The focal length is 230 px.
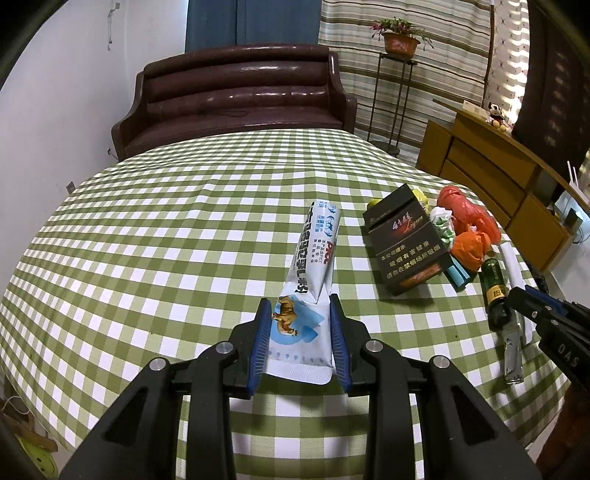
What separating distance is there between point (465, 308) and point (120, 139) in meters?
1.970

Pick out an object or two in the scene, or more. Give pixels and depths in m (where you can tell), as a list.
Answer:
- dark cigarette box (404,240): 0.164 m
- small green bottle (494,288)
- green checked tablecloth (166,240): 0.200 m

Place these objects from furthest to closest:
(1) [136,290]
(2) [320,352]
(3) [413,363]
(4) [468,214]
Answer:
(4) [468,214]
(1) [136,290]
(2) [320,352]
(3) [413,363]

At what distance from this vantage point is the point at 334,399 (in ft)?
0.377

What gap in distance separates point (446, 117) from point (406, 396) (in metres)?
2.148

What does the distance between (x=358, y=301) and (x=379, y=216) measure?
0.268ft

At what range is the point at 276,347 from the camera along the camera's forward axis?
0.099 m

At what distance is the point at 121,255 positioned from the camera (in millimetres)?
182

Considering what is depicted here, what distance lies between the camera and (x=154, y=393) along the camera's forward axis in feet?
0.154

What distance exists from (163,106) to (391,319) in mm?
2186

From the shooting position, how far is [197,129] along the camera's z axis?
49.86 inches

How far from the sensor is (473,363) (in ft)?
0.398

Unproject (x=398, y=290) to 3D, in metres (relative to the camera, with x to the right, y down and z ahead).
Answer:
(0.078, 0.032, 0.160)

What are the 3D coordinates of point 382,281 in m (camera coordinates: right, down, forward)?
(0.070, 0.028, 0.178)

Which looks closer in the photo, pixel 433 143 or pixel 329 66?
pixel 433 143

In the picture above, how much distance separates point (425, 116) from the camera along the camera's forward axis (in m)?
1.479

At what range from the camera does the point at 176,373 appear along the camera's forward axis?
0.064 meters

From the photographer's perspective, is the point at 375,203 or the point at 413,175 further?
the point at 413,175
